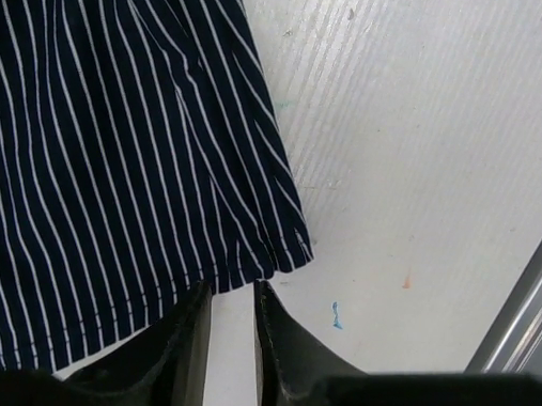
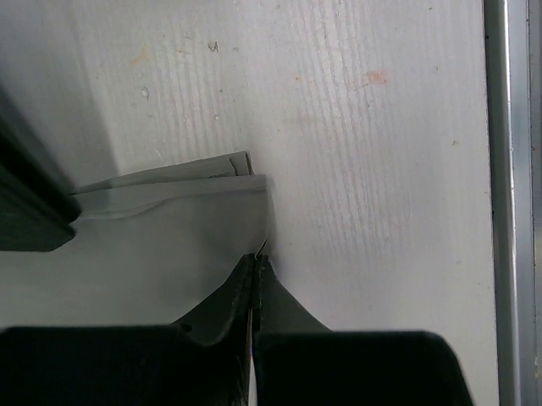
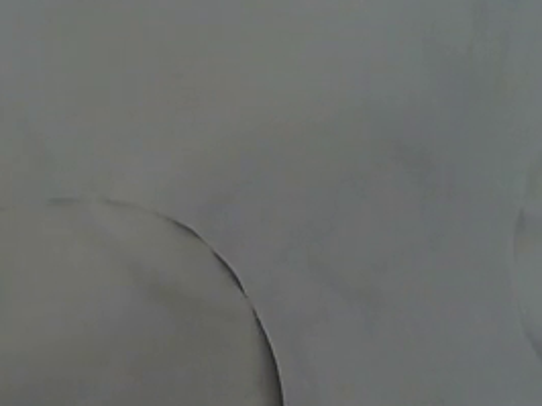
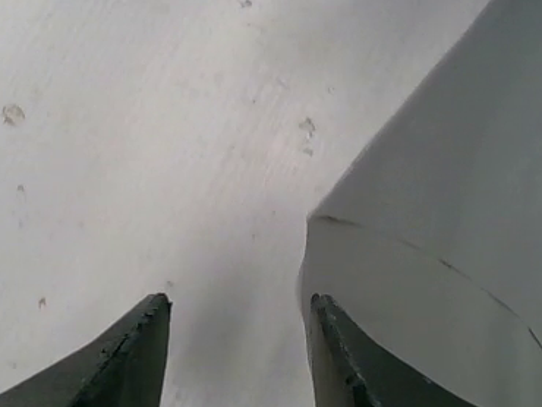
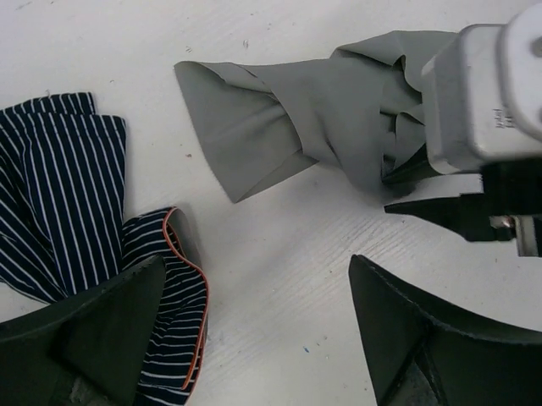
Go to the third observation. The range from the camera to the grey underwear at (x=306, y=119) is 9.8 inches.
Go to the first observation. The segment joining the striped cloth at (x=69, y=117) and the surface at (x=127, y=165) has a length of 1.0 inches.
